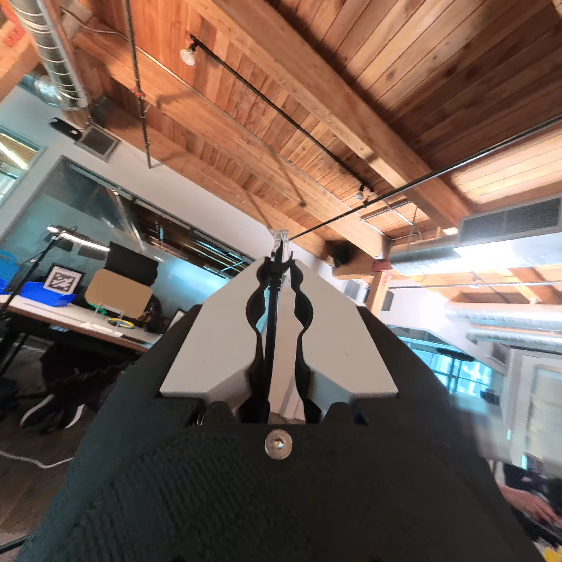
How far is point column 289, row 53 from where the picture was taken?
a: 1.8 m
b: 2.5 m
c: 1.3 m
a
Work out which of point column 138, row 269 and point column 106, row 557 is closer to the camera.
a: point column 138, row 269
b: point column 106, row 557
b
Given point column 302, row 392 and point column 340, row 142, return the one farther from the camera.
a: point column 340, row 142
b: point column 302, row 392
a
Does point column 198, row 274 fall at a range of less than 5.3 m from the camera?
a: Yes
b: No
a
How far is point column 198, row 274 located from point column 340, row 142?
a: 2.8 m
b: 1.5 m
a
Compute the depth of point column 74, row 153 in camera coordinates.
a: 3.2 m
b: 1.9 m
a
